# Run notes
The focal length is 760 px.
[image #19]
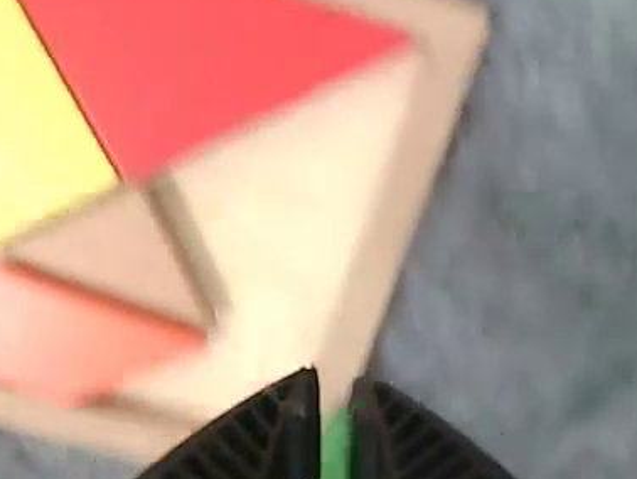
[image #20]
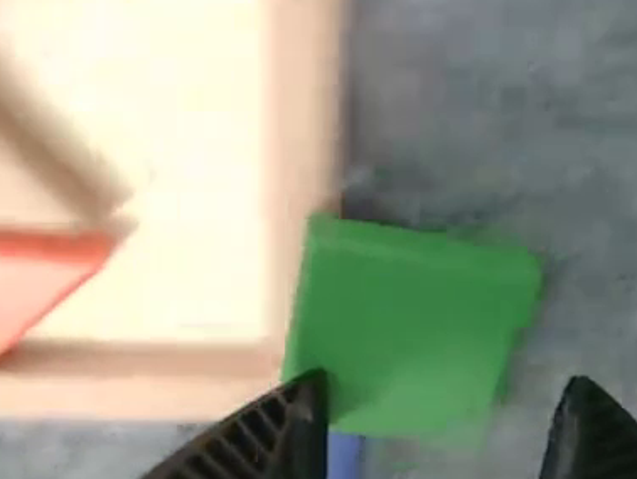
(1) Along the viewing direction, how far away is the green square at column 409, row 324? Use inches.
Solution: 4.8 inches.
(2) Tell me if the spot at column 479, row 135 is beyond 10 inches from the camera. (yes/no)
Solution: No.
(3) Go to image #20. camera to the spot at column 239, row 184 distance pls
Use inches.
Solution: 4.8 inches.
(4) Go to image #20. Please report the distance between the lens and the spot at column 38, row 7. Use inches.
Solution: 4.5 inches.
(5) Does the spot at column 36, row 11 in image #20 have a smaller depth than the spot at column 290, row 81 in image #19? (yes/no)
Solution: Yes.
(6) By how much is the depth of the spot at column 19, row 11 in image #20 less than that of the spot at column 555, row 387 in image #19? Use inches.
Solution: 3.0 inches.
